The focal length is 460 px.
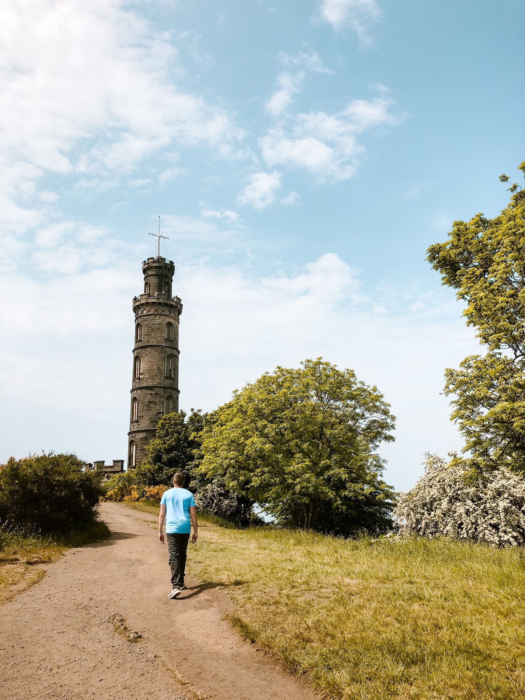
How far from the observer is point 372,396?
21.4m

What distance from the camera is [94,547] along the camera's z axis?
13.1 meters

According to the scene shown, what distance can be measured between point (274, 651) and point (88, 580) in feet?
17.3

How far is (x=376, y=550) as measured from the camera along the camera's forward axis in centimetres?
1210

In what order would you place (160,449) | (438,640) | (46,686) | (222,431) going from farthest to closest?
(160,449) → (222,431) → (438,640) → (46,686)

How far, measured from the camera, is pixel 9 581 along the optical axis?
879 cm

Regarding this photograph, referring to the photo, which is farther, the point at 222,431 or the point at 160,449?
the point at 160,449

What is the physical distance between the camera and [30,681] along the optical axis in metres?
5.08

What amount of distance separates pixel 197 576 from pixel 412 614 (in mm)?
4432

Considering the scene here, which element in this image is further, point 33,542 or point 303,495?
point 303,495

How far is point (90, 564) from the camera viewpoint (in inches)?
426

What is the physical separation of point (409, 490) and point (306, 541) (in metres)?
3.96

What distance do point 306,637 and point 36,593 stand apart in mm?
5192

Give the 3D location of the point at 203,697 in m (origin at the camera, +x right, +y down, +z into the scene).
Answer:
(-0.62, 3.64, 4.82)

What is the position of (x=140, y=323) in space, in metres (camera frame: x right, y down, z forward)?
(-13.65, -2.96, 51.34)

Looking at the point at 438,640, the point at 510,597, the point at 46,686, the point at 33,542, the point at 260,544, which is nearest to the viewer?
the point at 46,686

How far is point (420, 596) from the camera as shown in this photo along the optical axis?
7.54 meters

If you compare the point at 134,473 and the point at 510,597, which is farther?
the point at 134,473

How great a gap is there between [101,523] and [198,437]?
15.4 m

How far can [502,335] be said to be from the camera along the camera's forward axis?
12234 mm

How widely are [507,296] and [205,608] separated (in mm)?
11398

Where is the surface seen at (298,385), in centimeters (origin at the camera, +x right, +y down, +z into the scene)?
(172, 167, 2177)

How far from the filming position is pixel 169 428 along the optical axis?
38.2 meters
